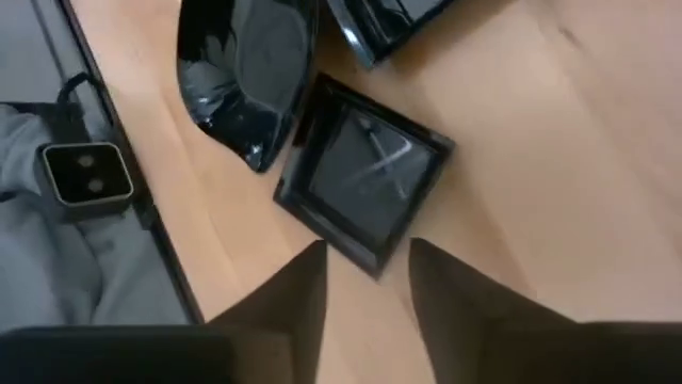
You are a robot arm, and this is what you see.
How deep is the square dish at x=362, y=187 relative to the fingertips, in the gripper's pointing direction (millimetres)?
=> 38
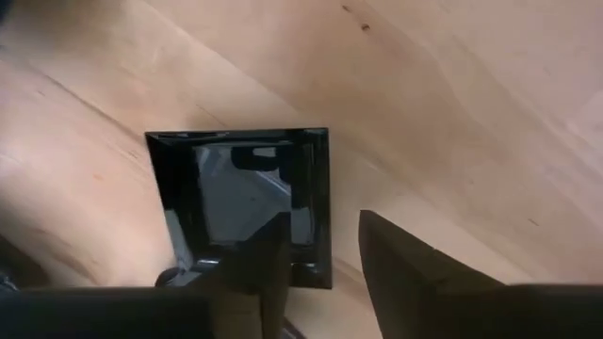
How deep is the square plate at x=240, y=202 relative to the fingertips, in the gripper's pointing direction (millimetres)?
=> 16
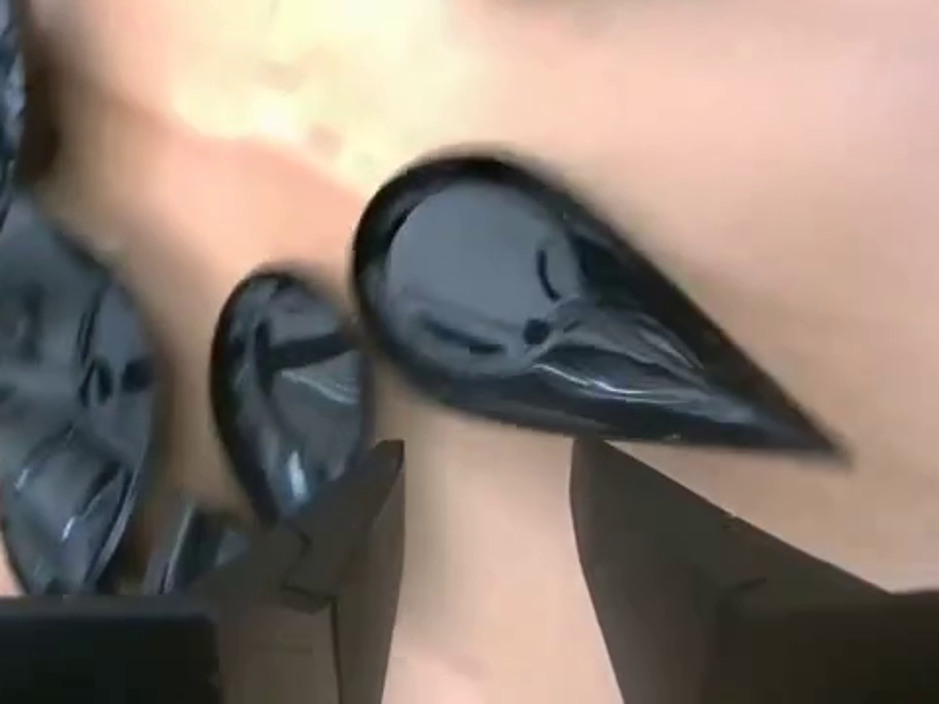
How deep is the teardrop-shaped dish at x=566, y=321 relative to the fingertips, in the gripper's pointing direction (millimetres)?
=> 16
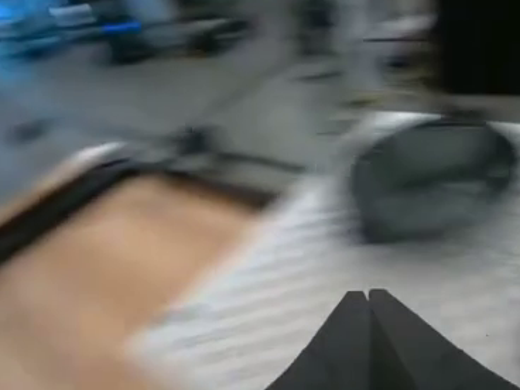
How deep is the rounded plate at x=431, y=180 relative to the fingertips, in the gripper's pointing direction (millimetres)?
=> 106
